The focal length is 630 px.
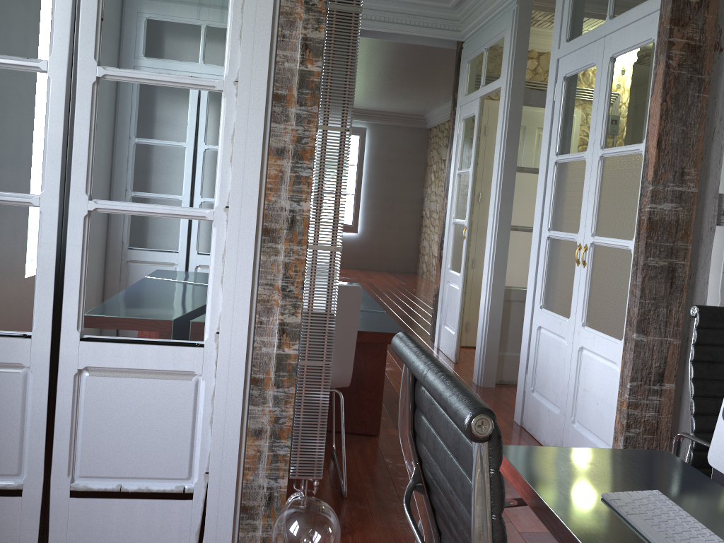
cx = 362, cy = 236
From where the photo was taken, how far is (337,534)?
1959 millimetres

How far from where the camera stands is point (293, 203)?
6.90 feet

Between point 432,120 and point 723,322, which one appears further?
point 432,120

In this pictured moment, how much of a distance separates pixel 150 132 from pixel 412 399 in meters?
1.39

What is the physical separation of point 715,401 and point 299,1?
1.80 meters

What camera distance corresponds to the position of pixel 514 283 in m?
4.64

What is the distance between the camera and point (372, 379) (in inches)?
133

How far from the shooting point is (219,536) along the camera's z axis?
7.06ft

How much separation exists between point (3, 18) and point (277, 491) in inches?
70.4

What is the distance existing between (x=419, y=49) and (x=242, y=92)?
523 centimetres

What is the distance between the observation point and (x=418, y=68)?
7855mm

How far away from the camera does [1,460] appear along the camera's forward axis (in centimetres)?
206

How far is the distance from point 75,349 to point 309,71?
3.93 ft

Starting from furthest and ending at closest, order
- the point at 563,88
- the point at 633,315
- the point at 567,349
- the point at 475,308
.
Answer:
the point at 475,308, the point at 563,88, the point at 567,349, the point at 633,315

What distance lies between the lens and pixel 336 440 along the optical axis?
327cm

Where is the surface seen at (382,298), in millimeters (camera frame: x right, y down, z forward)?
(273, 834, 8486)

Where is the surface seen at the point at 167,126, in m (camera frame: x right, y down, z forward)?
(-0.64, -0.36, 2.07)

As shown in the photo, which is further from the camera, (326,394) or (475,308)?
(475,308)

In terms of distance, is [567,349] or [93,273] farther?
[567,349]

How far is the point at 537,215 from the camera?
373cm

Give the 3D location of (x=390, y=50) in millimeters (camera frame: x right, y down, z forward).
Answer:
(324, -2104, 7085)

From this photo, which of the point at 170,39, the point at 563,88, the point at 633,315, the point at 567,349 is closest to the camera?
the point at 170,39

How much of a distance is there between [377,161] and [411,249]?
1819 mm
